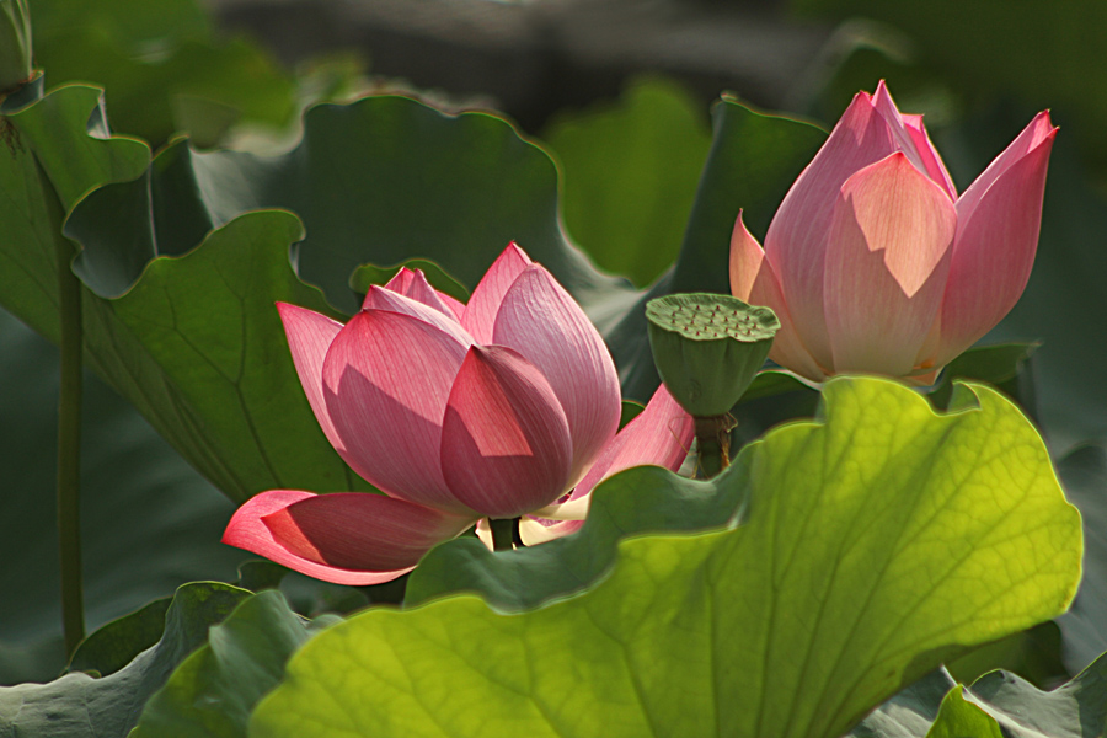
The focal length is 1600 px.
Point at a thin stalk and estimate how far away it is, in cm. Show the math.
Pixel: (70, 448)
Edge pixels: (59, 234), (70, 651)
Apparent size = sqrt((70 - 59)**2 + (651 - 234)**2) = 417 px
Physical size ~ 21.9 cm
Distance = focal length * physical size / apparent size = 1600 * 21.9 / 417 = 84.0 cm
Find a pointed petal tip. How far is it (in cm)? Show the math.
Pixel: (341, 534)
Edge pixels: (228, 527), (469, 524)
Apparent size = sqrt((469 - 228)**2 + (527 - 524)**2) = 241 px
Physical size ~ 10.1 cm
Distance = focal length * physical size / apparent size = 1600 * 10.1 / 241 = 67.1 cm
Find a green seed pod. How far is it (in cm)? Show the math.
Pixel: (709, 348)
Edge pixels: (650, 327), (760, 367)
Apparent size = sqrt((760 - 650)**2 + (367 - 327)**2) = 117 px
Physical size ~ 4.7 cm
Distance = focal length * physical size / apparent size = 1600 * 4.7 / 117 = 64.3 cm
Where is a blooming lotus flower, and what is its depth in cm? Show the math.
Pixel: (452, 421)
Edge pixels: (226, 528), (614, 365)
Apparent size = sqrt((614 - 226)**2 + (528 - 365)**2) = 421 px
Physical size ~ 17.2 cm
Distance = focal length * physical size / apparent size = 1600 * 17.2 / 421 = 65.4 cm
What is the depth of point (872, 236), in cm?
68.4
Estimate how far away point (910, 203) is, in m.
0.678
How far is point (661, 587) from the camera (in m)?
0.565
